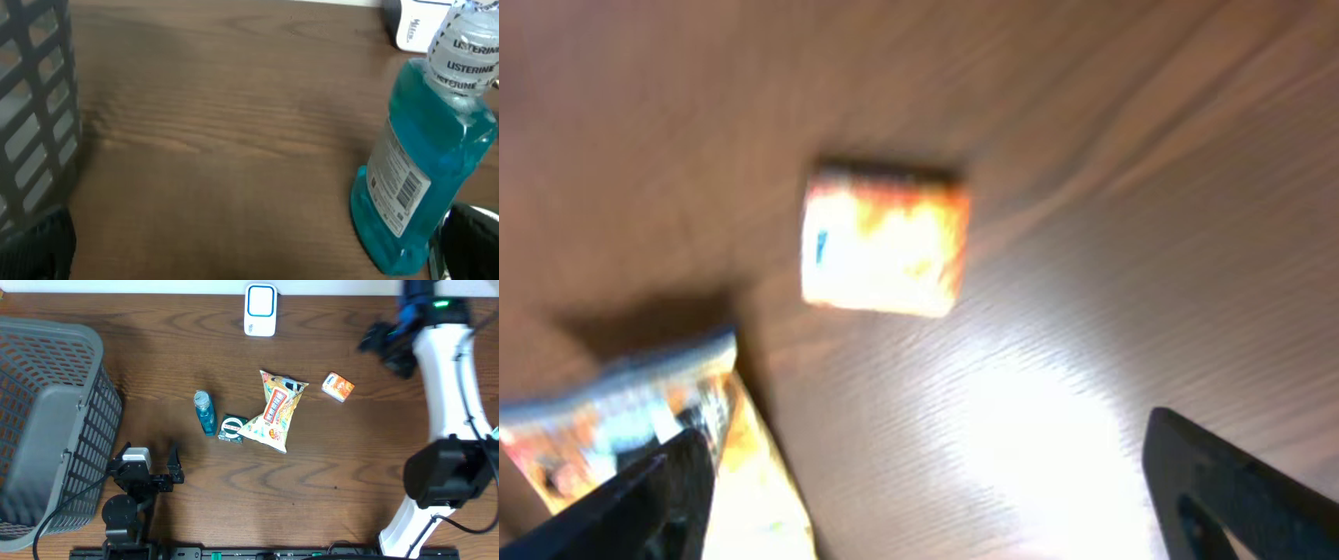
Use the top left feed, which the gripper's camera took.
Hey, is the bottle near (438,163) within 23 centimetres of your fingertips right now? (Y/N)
Y
